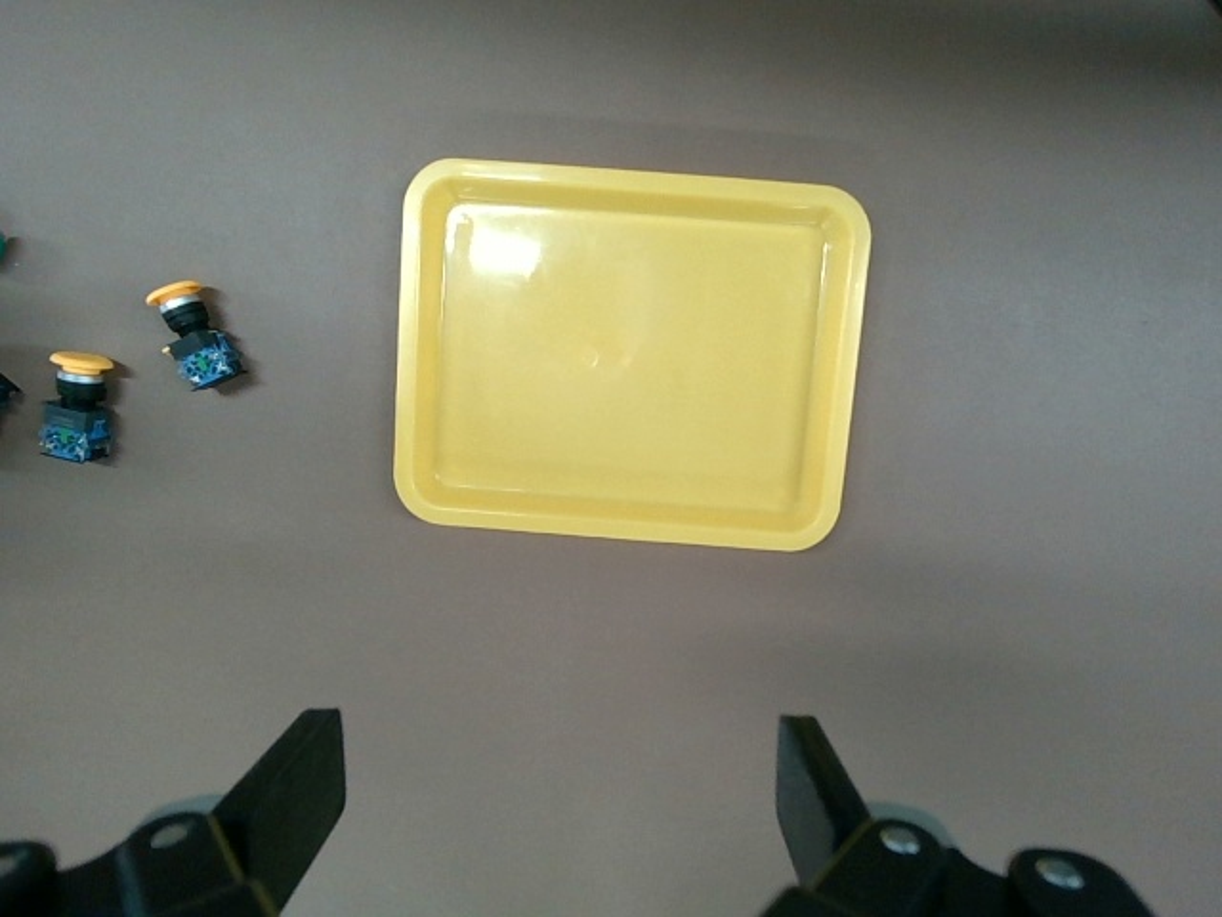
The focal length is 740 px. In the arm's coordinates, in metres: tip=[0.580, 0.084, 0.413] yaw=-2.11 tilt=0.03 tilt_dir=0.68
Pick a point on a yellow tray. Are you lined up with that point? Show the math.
Yellow tray: pixel (632, 354)
Where the gripper would land: (614, 482)
Error right in the image ≈ 0.015 m
Error up in the image ≈ 0.099 m
Image right, in the arm's axes = (cos(yaw), sin(yaw)) = (cos(-2.11), sin(-2.11)) = (-0.513, -0.858)
Image up, in the arm's axes = (-sin(yaw), cos(yaw)) = (0.858, -0.513)
Move = error right × image right + error up × image up = 0.015 × (-0.513, -0.858) + 0.099 × (0.858, -0.513) = (0.077, -0.064) m
Target = tip + move = (0.580, 0.084) + (0.077, -0.064) = (0.657, 0.020) m
Length of the move = √(0.077² + (-0.064)²) = 0.100 m
Lined up (within 0.02 m)? 0.100 ≥ 0.02, so no
